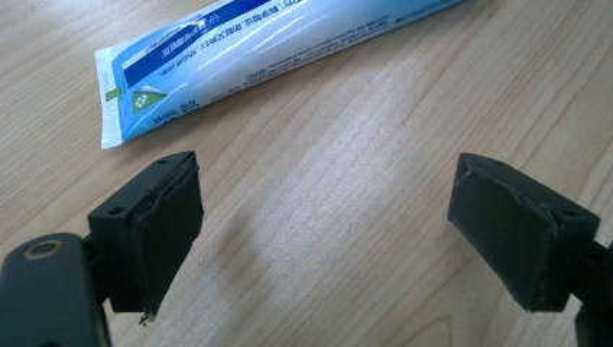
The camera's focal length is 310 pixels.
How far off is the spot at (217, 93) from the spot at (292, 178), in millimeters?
48
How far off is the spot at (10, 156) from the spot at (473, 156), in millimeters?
186
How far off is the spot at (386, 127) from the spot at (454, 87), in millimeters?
37
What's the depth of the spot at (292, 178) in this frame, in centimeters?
13
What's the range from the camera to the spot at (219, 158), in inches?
5
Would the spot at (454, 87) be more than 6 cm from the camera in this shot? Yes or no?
yes
